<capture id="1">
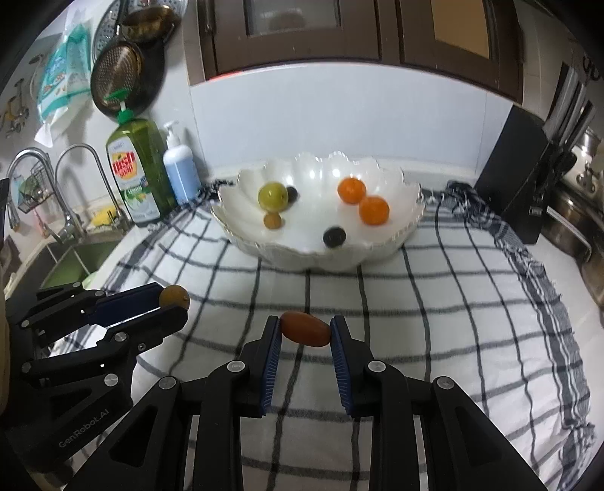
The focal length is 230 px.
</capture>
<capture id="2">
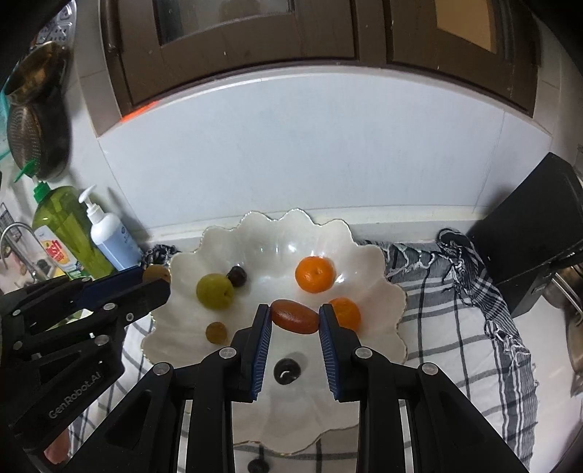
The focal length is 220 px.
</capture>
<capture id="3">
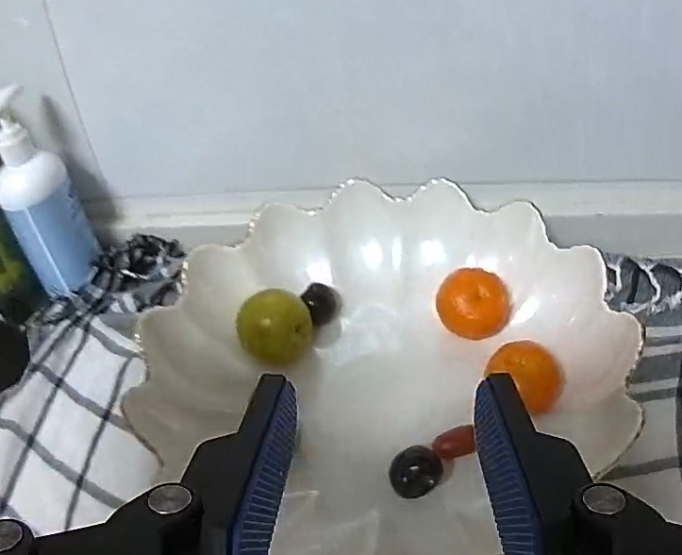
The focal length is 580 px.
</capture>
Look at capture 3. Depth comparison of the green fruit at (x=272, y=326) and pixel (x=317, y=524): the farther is the green fruit at (x=272, y=326).
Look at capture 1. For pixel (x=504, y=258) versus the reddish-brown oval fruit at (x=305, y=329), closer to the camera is the reddish-brown oval fruit at (x=305, y=329).
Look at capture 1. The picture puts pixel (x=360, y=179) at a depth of 0.362 m.
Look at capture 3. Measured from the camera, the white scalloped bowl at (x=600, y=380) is 0.295 m away.
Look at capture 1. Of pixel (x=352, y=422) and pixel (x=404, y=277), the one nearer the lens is pixel (x=352, y=422).
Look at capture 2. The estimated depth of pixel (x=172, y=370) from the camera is 0.065 m.
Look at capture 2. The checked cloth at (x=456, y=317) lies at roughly 0.242 m from the camera.
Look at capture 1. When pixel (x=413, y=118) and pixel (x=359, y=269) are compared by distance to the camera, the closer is pixel (x=359, y=269).
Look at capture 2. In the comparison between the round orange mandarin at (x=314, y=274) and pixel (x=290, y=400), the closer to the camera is pixel (x=290, y=400).
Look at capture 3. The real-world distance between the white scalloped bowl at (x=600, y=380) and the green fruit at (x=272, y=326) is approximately 0.197 m.
